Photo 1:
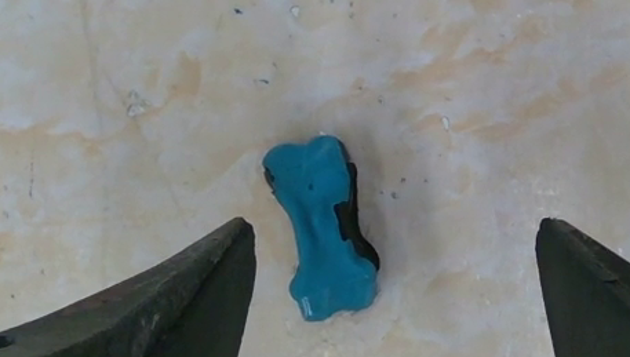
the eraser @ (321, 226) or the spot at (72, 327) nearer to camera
spot at (72, 327)
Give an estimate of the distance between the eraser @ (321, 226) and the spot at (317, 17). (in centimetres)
9.6
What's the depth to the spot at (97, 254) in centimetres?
28.7
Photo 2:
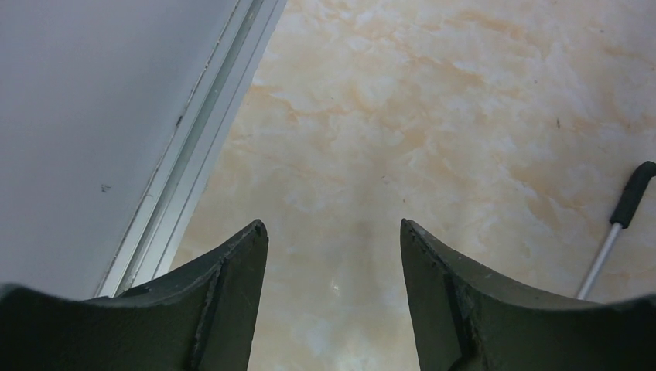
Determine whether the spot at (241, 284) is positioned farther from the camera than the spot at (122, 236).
no
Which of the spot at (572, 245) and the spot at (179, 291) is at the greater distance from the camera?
spot at (572, 245)
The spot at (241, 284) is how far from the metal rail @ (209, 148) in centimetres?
13.1
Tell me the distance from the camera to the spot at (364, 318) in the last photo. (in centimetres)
19.9
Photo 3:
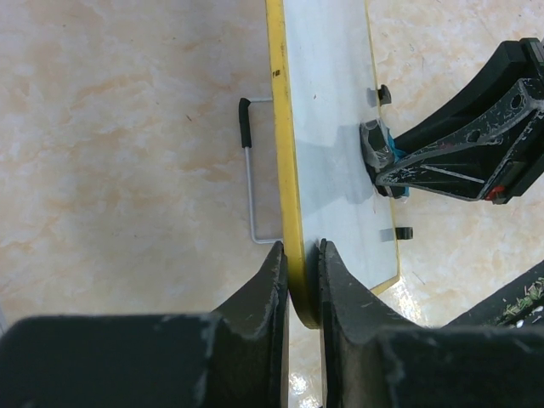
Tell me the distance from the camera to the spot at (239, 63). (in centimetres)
41.1
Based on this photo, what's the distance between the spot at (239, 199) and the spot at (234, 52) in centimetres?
16.7
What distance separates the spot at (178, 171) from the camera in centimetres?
37.9
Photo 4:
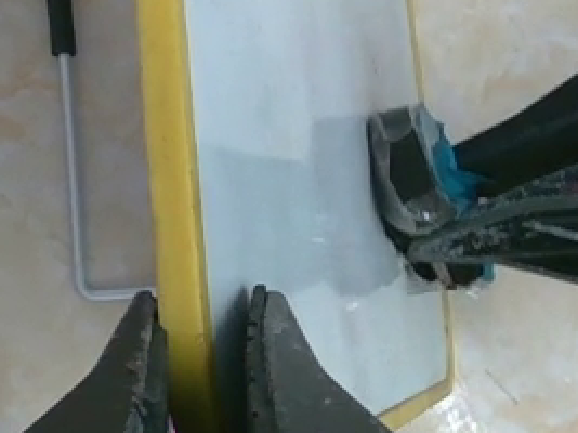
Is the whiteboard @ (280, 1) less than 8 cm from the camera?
no
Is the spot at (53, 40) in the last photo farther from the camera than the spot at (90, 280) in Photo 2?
yes
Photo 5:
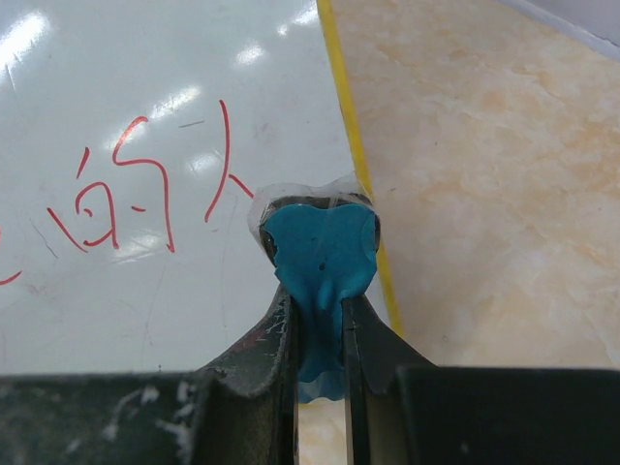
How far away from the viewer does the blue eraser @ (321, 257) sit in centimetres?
12.0
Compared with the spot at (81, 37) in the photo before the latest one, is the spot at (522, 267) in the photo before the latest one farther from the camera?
no
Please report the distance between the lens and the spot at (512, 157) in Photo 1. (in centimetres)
25.6
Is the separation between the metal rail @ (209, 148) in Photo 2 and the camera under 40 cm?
yes
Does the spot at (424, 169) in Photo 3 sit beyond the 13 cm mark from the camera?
yes
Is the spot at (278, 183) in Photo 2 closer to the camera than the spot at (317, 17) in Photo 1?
yes
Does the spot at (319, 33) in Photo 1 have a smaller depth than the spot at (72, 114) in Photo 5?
no
